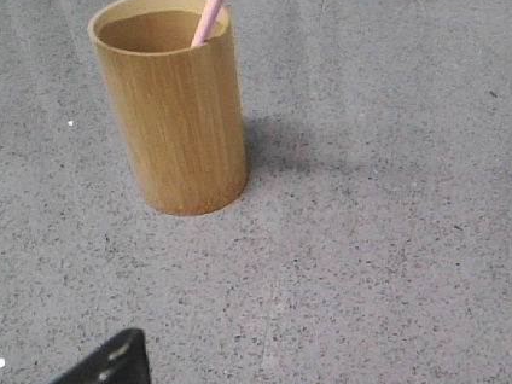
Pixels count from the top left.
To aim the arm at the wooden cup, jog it 9.8 cm left and 1.1 cm up.
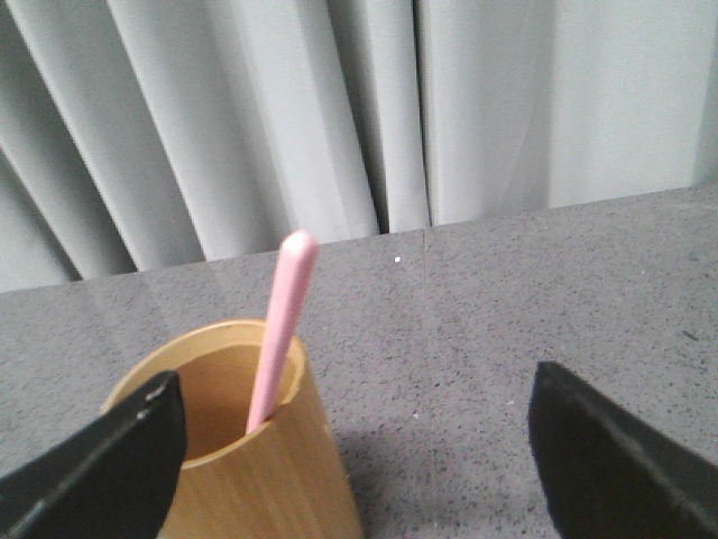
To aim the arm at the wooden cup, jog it 3.5 cm left and 7.5 cm down.
